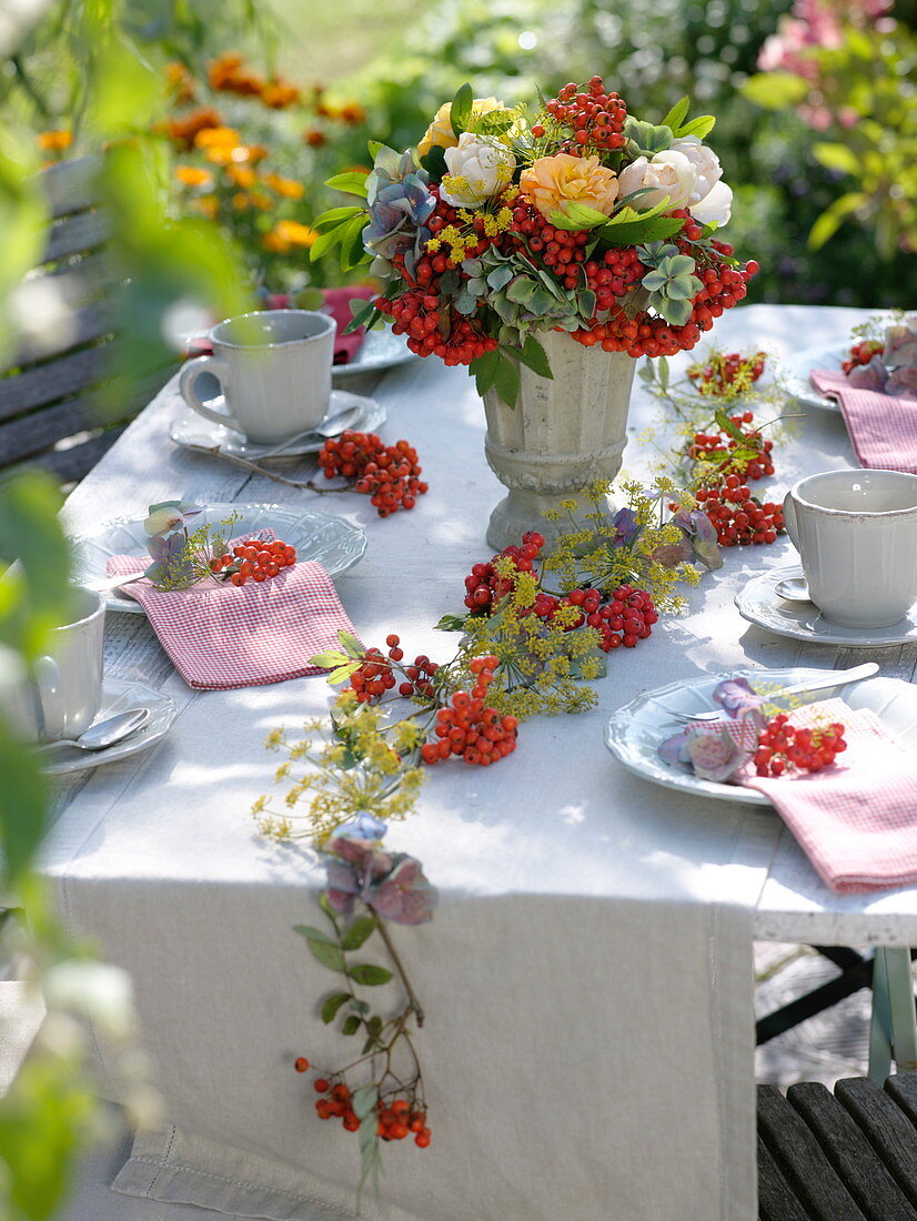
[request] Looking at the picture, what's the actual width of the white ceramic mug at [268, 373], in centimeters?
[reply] For the white ceramic mug at [268, 373], the width is 10.9 cm.
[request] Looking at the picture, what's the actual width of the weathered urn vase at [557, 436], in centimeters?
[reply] For the weathered urn vase at [557, 436], the width is 10.8 cm.
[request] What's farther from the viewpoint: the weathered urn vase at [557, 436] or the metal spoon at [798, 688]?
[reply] Between the weathered urn vase at [557, 436] and the metal spoon at [798, 688], the object deeper in the scene is the weathered urn vase.
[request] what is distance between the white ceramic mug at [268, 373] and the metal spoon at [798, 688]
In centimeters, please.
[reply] The distance separating the white ceramic mug at [268, 373] and the metal spoon at [798, 688] is roughly 59.6 cm.
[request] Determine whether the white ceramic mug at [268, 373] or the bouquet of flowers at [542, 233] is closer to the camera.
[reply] Of the bouquet of flowers at [542, 233] and the white ceramic mug at [268, 373], the one nearer the lens is the bouquet of flowers.
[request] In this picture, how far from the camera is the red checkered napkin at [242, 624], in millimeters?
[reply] From the viewpoint of this photo, the red checkered napkin at [242, 624] is 1446 mm away.
